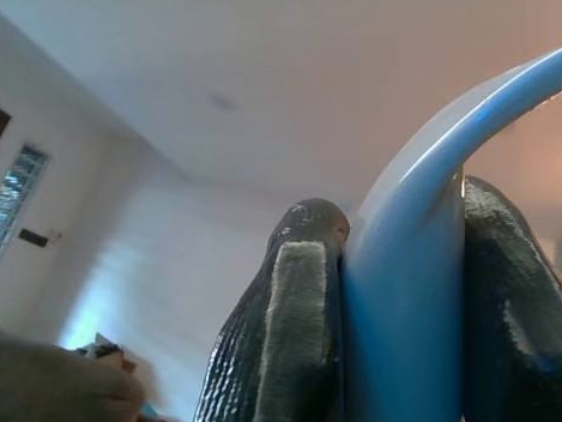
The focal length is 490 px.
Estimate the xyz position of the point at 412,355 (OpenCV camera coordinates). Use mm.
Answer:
(19, 21, 68)

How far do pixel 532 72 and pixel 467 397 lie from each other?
0.152 ft

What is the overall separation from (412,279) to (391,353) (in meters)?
0.011

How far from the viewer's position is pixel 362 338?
70mm

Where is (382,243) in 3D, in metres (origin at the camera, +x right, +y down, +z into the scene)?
(0.014, 0.005, 0.066)

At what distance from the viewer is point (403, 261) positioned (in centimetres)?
6.5

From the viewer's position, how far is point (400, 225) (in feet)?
0.215

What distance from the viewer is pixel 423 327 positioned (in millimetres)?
67

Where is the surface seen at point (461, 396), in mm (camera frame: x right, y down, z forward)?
(26, 27, 68)

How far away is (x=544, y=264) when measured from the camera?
0.208ft

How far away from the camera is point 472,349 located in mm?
63

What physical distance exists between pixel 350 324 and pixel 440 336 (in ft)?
0.042

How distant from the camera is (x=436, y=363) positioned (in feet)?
0.222

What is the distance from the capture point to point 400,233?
0.065 m

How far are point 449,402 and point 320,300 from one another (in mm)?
25

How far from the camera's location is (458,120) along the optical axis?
0.067 m

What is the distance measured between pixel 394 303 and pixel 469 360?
13 mm
